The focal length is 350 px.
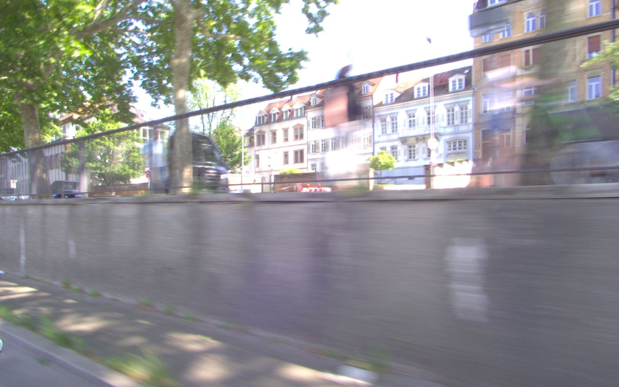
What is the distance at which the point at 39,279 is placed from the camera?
621 cm

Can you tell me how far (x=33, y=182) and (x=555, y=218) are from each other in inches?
332

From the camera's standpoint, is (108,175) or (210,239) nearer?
(210,239)

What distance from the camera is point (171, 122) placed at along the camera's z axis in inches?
179

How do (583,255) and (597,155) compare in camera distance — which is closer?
(583,255)

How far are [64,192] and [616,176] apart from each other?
7544 mm

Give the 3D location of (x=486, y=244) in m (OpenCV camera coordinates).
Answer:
(1.25, 0.35, 2.42)

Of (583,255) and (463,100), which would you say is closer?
(583,255)

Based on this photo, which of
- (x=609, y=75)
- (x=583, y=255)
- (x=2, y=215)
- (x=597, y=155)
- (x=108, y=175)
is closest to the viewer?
(x=583, y=255)

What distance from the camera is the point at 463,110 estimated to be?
8.60ft

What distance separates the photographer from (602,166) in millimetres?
2844

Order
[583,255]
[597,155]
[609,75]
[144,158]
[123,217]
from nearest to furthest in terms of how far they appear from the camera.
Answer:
[583,255]
[609,75]
[597,155]
[123,217]
[144,158]

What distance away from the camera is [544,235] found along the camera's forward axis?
2246mm

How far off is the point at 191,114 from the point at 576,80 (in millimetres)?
3818

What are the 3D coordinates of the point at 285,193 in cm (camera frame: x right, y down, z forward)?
(-26, 0, 383)

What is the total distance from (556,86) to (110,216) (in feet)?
17.8

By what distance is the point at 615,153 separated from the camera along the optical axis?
293 centimetres

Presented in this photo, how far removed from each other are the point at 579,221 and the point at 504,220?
0.41 metres

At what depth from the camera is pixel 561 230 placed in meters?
2.21

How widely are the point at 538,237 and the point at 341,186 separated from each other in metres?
1.90

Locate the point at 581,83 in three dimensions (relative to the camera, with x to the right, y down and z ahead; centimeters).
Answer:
(182, -70, 234)

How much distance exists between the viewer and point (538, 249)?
2280 millimetres

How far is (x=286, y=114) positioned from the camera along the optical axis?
3.58 metres
